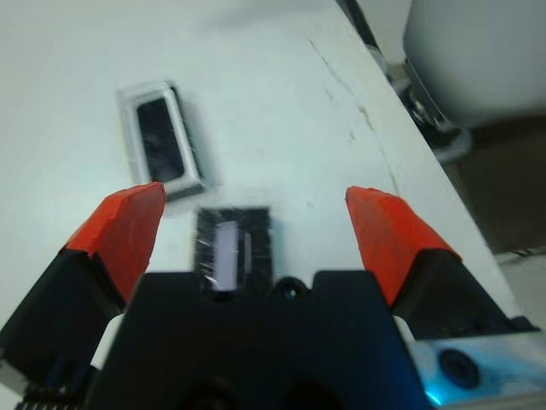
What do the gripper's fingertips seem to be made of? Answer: They seem to be made of plastic or rubber.
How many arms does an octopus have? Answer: An octopus has eight arms.
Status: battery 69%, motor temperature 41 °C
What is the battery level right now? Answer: The battery is at 69%.
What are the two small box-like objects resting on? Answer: They are resting on a white tabletop.
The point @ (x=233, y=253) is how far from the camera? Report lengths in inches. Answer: 6.5
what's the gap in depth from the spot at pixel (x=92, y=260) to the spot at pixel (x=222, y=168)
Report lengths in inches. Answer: 5.7
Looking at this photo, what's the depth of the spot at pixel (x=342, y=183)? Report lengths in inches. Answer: 8.4
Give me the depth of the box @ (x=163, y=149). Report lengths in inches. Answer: 7.8
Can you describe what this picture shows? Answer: A gripper with orange-red fingertips is over a scuffed white table holding two small box-like objects, with part of a grey chair beside it.
